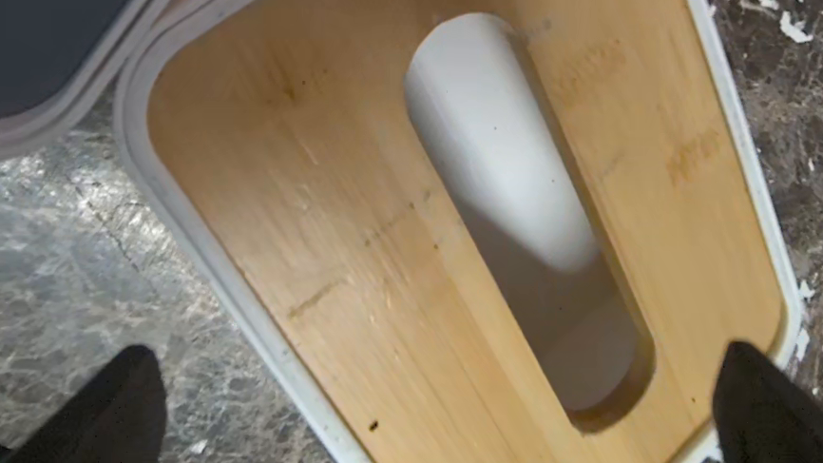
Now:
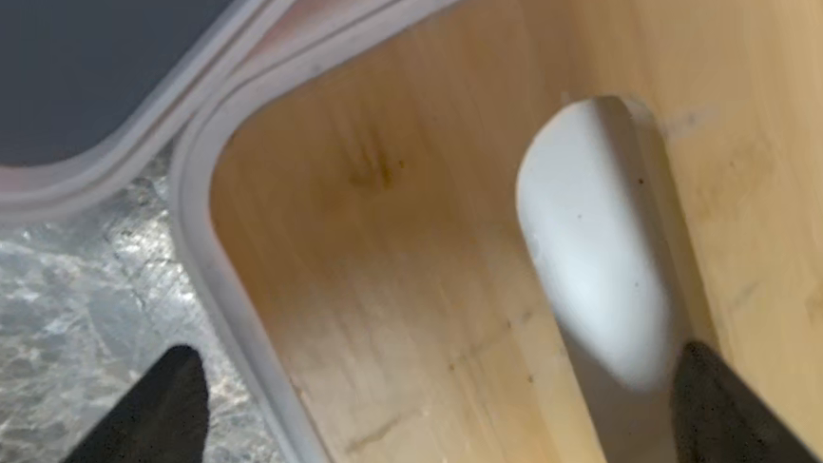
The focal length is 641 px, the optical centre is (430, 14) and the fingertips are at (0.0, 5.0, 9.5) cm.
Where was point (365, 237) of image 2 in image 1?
[281, 145]
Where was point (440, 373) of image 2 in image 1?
[358, 248]
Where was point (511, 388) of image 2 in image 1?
[420, 255]
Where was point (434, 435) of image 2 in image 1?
[360, 298]
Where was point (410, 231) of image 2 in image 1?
[319, 137]
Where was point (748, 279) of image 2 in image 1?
[614, 150]
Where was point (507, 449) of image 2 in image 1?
[422, 304]
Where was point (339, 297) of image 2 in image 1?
[266, 195]
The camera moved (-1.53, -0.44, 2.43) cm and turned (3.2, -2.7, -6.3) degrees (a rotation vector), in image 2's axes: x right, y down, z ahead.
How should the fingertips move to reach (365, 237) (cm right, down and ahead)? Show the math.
In image 1: (281, 145)
Lens distortion: small
Corrected for the turn = (281, 145) rotated by (-3.2, 2.7, 6.3) degrees = (295, 166)
Disparity in y = 166 - 237 = -71 px
Pixels from centre = 166 - 14 = 152 px
Depth = (focal length * move down - pixels from centre * move ahead) / disparity = (641 * (-0.44) - 152 * 2.43) / (-71) = (-282.04 - 369.36) / (-71) = -651.4 / (-71) = 9.2 cm
Right of the camera ~ -0.9 cm
Down from the camera ~ 3.0 cm
From the fingertips = (right, down, depth) - fingertips = (-0.9, 3.0, 9.2) - (0.0, 5.0, 9.5) = (-0.9, -2.0, -0.3) cm
If I closed now, would that point be between the fingertips? no
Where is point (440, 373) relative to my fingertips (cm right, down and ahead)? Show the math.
In image 1: (358, 248)
Lens distortion: small
Corrected for the turn = (358, 248) rotated by (-3.2, 2.7, 6.3) degrees = (360, 280)
Disparity in y = 280 - 373 = -93 px
Pixels from centre = 280 - 14 = 266 px
Depth = (focal length * move down - pixels from centre * move ahead) / disparity = (641 * (-0.44) - 266 * 2.43) / (-93) = (-282.04 - 646.38) / (-93) = -928.42 / (-93) = 10.0 cm
Right of the camera ~ 0.2 cm
Down from the camera ~ 5.2 cm
From the fingertips = (right, down, depth) - fingertips = (0.2, 5.2, 10.0) - (0.0, 5.0, 9.5) = (0.2, 0.2, 0.5) cm
If I closed now, would that point be between the fingertips? yes
